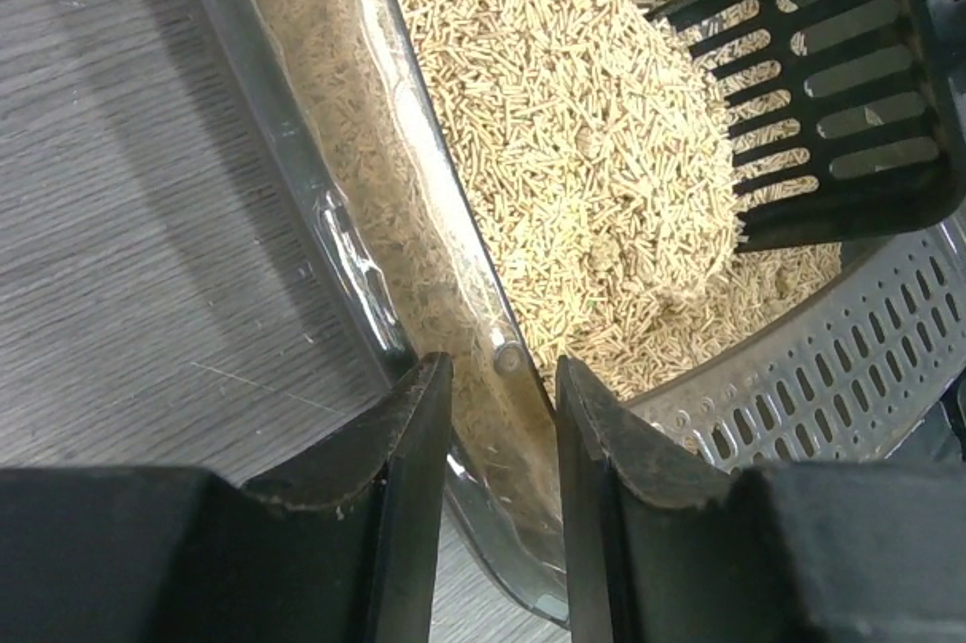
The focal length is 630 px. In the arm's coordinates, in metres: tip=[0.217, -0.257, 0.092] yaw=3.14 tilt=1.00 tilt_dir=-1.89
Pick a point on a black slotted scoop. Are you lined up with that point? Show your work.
Black slotted scoop: pixel (864, 62)
Where the gripper would land if lowered straight down: (500, 366)
Gap right in the picture ~ 0.112 m
Gap up in the picture ~ 0.090 m
Picture right, in the arm's axes = (cos(yaw), sin(yaw)) = (cos(3.14), sin(3.14)) = (-1.000, 0.002)
Picture up, in the arm's axes = (-sin(yaw), cos(yaw)) = (-0.002, -1.000)
Move = gap right * picture right + gap up * picture up = 0.112 * (-1.000, 0.002) + 0.090 * (-0.002, -1.000) = (-0.112, -0.090) m
Target = tip + move = (0.217, -0.257) + (-0.112, -0.090) = (0.105, -0.347) m
Length of the move = sqrt((-0.112)**2 + (-0.090)**2) = 0.144 m
Lined up (within 0.02 m)? 0.144 >= 0.02, so no
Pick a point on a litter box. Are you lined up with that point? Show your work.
Litter box: pixel (847, 373)
Where the gripper would land if lowered straight down: (500, 366)
Gap right in the picture ~ 0.133 m
Gap up in the picture ~ -0.006 m
Picture right, in the arm's axes = (cos(yaw), sin(yaw)) = (cos(3.14), sin(3.14)) = (-1.000, 0.002)
Picture up, in the arm's axes = (-sin(yaw), cos(yaw)) = (-0.002, -1.000)
Move = gap right * picture right + gap up * picture up = 0.133 * (-1.000, 0.002) + (-0.006) * (-0.002, -1.000) = (-0.133, 0.006) m
Target = tip + move = (0.217, -0.257) + (-0.133, 0.006) = (0.084, -0.251) m
Length of the move = sqrt((-0.133)**2 + 0.006**2) = 0.133 m
Lined up (within 0.02 m)? 0.133 >= 0.02, so no
